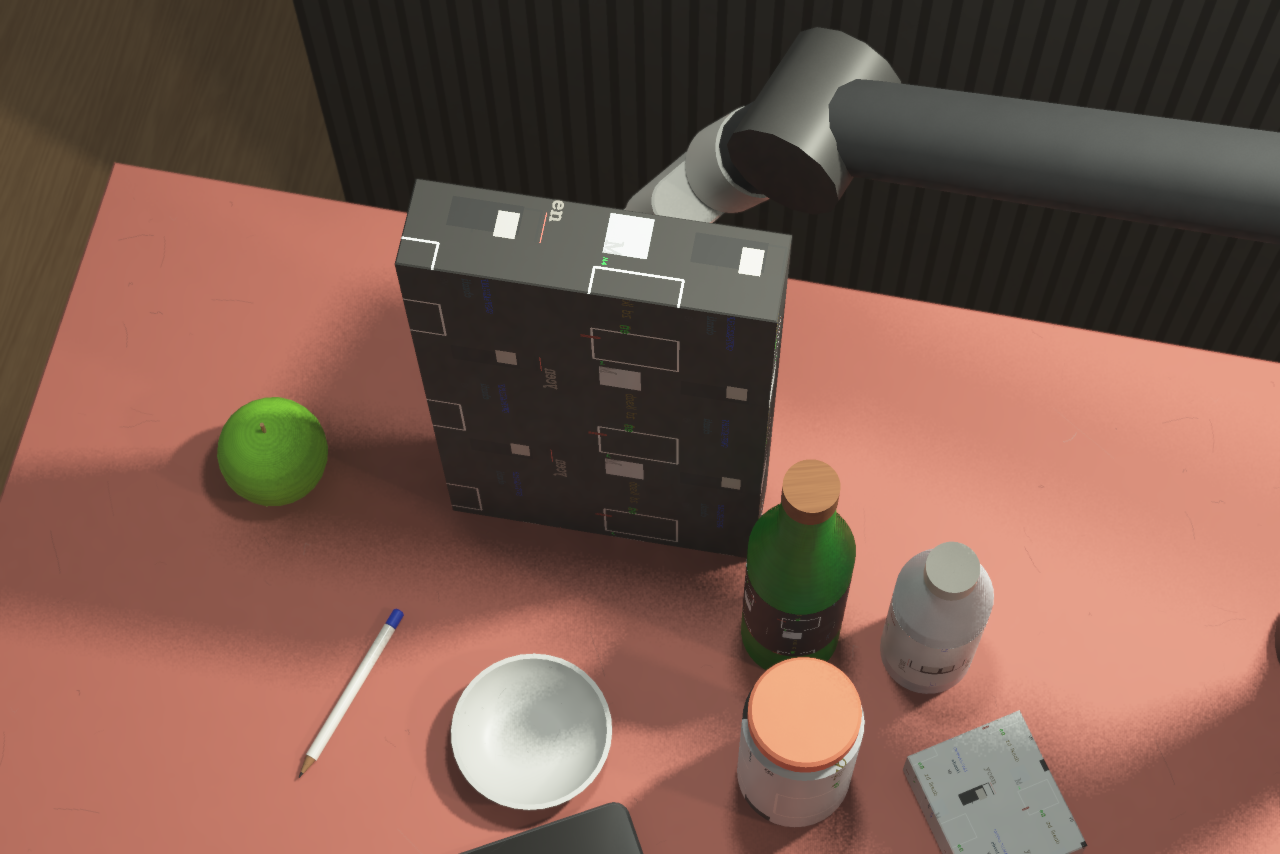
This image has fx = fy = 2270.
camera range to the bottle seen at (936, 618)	1.3 m
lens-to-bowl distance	1.4 m
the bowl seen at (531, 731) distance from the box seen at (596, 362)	0.3 m
